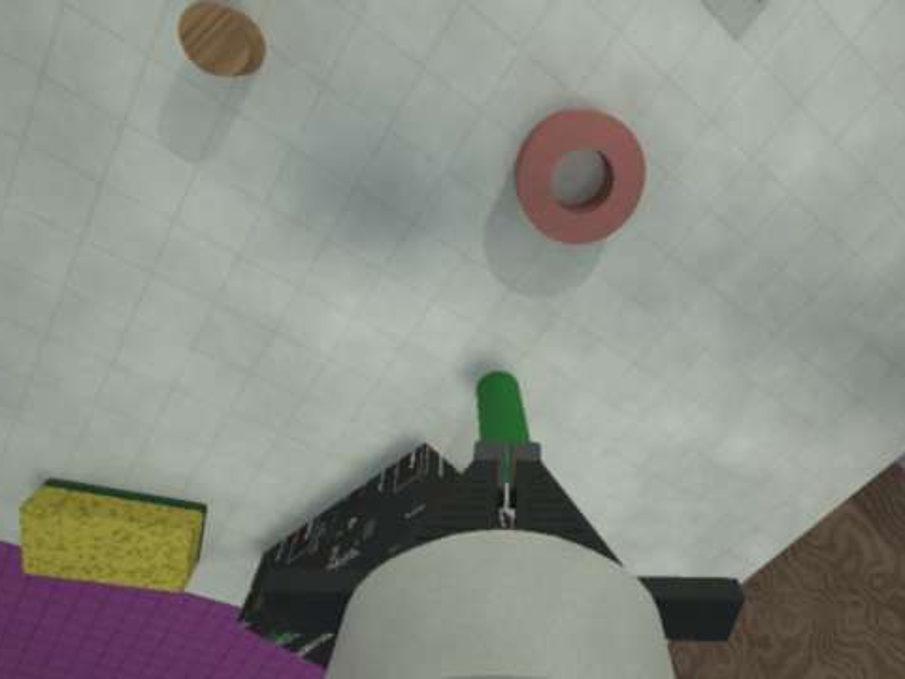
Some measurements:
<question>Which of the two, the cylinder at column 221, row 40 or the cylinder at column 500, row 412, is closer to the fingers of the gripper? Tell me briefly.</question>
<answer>closer: the cylinder at column 500, row 412</answer>
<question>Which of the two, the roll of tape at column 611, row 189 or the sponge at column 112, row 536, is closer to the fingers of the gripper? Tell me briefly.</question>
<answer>closer: the roll of tape</answer>
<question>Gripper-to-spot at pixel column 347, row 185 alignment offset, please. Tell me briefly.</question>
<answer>You'd go 3.3 inches to the left and 2.2 inches up.</answer>
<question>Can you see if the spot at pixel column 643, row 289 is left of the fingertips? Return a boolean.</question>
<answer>False</answer>
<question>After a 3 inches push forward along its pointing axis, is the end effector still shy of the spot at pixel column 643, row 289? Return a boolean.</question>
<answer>True</answer>
